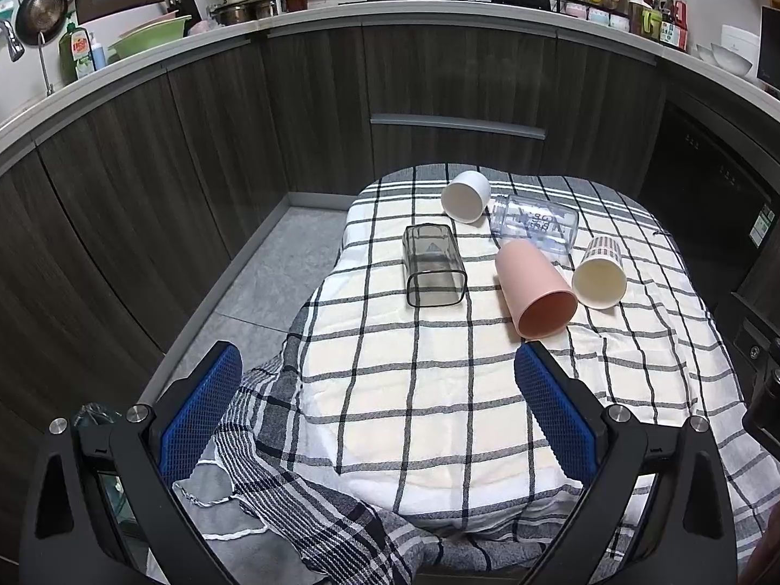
<question>To make the smoky square cup at pixel x=433, y=272 bump the plaid paper cup at pixel x=601, y=272 by a sideways shove, should the shove go rightward or leftward, as the camera sees it? Return JSON.</question>
<answer>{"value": "rightward"}</answer>
<question>To approach the plaid paper cup at pixel x=601, y=272 from the side away from the smoky square cup at pixel x=433, y=272, do I come in from the right or left, in the camera view? Return JSON.</question>
<answer>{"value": "right"}</answer>
